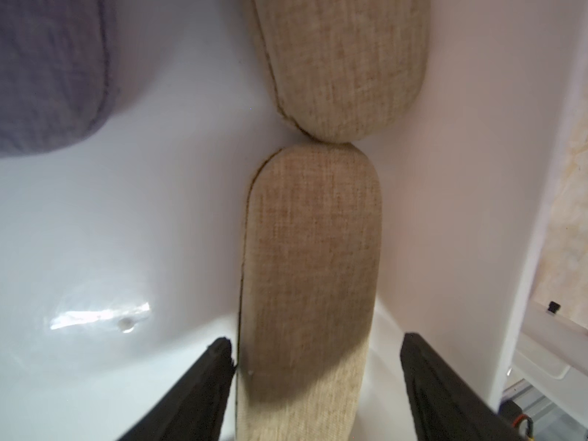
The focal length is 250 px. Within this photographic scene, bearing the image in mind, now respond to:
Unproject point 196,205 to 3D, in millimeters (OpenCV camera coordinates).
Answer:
(-39, -6, 103)

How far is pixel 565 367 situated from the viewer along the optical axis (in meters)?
0.125

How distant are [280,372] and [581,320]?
394 millimetres

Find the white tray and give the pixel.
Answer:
(456,190)

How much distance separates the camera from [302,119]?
87mm

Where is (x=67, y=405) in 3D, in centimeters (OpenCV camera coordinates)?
(-9.0, 6.9, 10.7)

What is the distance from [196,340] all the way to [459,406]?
0.106m

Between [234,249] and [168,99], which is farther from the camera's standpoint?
[234,249]

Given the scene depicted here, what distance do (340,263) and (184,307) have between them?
7.2cm

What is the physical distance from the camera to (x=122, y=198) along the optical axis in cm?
9.4

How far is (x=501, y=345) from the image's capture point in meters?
0.076

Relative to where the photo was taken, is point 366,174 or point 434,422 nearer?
point 434,422

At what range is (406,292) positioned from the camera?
0.109 metres

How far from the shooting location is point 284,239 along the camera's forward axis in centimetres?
8.9

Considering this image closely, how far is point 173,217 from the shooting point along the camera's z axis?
0.101 meters

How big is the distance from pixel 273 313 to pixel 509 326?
0.257 ft

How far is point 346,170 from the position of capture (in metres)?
0.095

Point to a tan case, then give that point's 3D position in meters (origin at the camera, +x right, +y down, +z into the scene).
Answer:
(311, 248), at (0.007, 0.010, 0.093)
